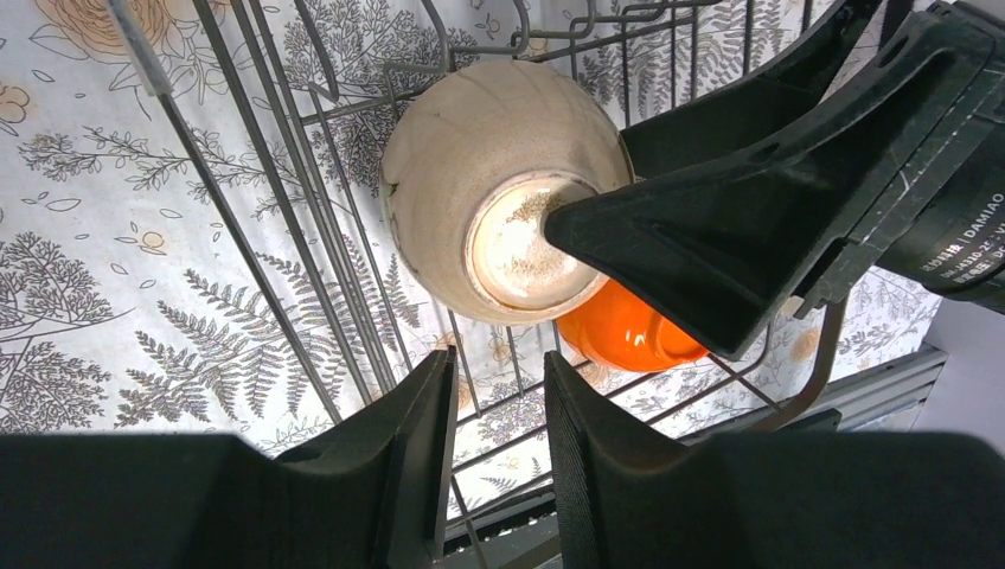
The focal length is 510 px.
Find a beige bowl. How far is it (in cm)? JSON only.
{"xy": [504, 189], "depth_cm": 17.6}
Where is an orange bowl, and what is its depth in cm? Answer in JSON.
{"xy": [622, 333], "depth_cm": 27.9}
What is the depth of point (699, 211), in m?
0.16
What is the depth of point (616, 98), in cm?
29.1
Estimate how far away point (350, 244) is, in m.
0.26
